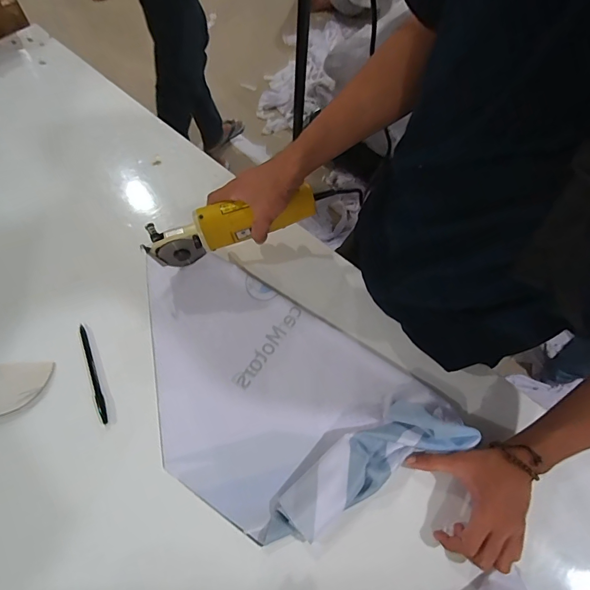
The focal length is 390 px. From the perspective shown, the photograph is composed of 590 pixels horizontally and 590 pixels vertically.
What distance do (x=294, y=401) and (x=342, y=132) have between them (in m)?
0.343

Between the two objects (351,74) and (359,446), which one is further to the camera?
(351,74)

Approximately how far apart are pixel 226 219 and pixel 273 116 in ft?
4.958

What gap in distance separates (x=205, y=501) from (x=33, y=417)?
0.803ft

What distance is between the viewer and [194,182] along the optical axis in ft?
2.244

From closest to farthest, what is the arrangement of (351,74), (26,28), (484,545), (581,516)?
(484,545) < (581,516) < (26,28) < (351,74)

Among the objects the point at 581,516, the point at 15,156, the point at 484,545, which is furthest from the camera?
the point at 15,156

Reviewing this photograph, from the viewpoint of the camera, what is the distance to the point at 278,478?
46.8cm

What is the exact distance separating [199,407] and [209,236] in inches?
9.01

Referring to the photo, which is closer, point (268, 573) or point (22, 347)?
point (268, 573)

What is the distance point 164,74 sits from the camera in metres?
1.376

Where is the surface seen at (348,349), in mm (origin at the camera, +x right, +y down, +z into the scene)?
(77, 79, 553)

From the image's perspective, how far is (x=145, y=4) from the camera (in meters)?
1.167

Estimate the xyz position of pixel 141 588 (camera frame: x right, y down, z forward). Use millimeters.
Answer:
(-171, 328, 422)

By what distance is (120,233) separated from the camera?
2.049ft

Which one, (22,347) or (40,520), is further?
(22,347)

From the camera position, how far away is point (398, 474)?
475 millimetres

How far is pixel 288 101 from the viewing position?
1.887 m

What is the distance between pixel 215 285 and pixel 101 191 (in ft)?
0.893

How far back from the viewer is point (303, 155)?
1.595 ft

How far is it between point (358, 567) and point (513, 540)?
177 mm

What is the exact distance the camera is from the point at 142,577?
1.398ft

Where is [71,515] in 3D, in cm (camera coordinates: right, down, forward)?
(-26.1, 25.9, 44.9)
